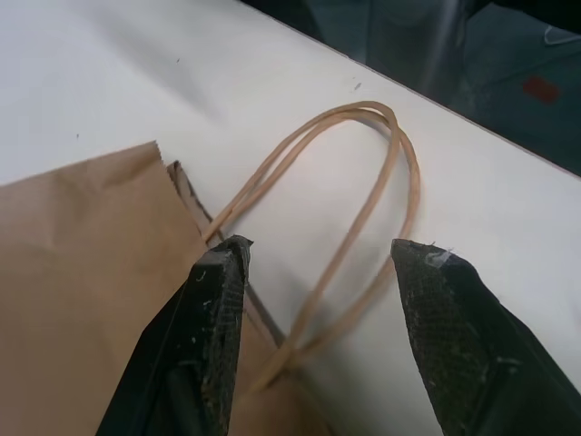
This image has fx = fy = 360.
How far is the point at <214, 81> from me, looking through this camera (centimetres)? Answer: Depth: 21.3 cm.
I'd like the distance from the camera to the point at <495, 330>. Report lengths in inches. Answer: The point at <495, 330> sits about 2.5 in away.
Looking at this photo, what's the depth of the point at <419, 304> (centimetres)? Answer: Roughly 8.6 cm from the viewpoint.
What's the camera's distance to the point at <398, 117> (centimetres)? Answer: 15.9 cm from the camera.
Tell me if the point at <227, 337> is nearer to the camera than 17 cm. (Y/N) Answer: Y
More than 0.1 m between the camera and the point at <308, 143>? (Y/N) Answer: Y
